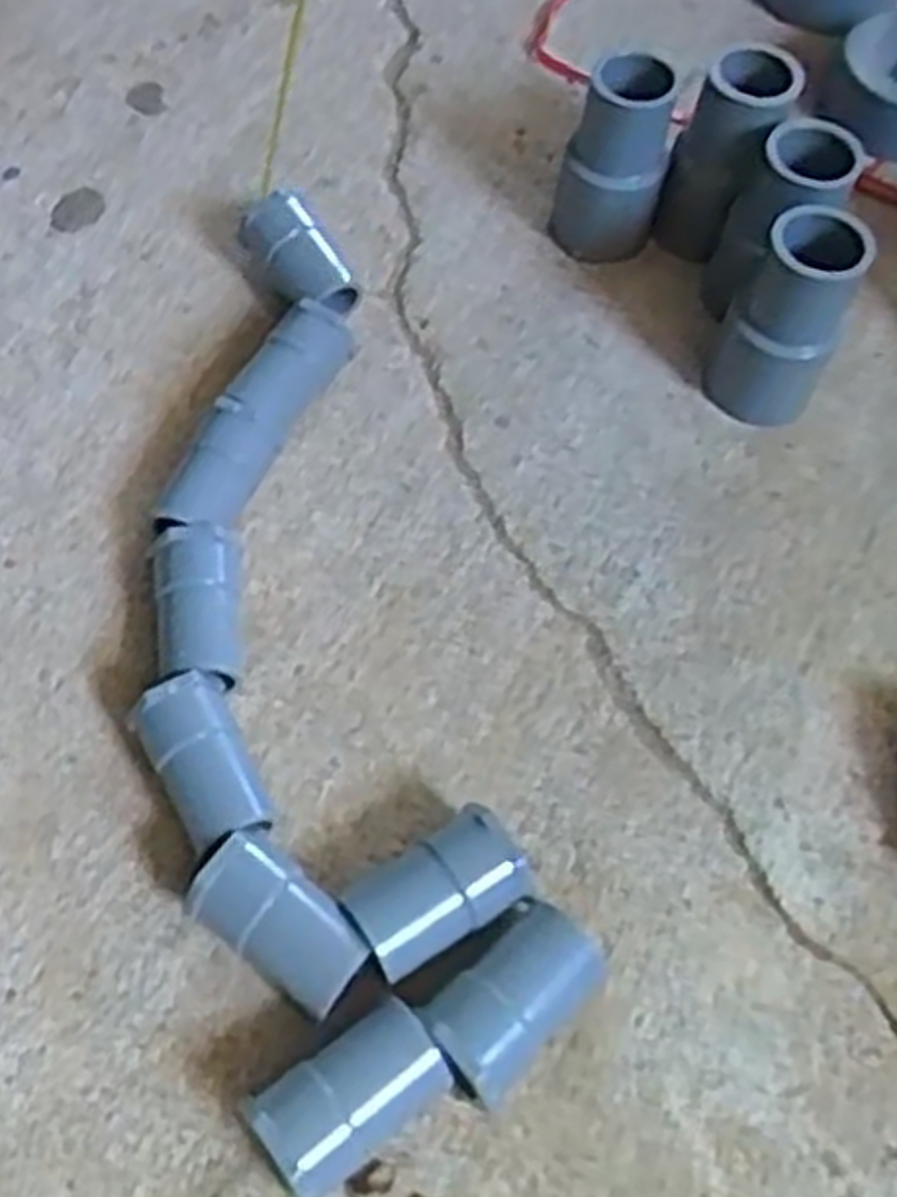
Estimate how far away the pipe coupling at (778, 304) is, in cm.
47.5
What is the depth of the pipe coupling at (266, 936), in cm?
38.5
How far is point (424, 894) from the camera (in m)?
0.37
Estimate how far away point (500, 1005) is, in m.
0.35
